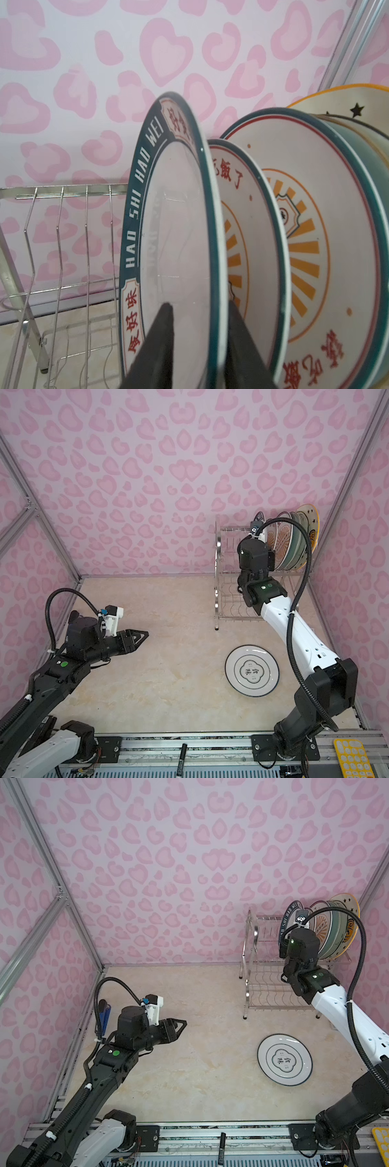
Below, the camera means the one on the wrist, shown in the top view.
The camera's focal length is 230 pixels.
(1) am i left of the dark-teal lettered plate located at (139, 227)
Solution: No.
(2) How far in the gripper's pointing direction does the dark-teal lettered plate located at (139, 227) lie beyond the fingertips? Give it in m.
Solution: About 0.113 metres.
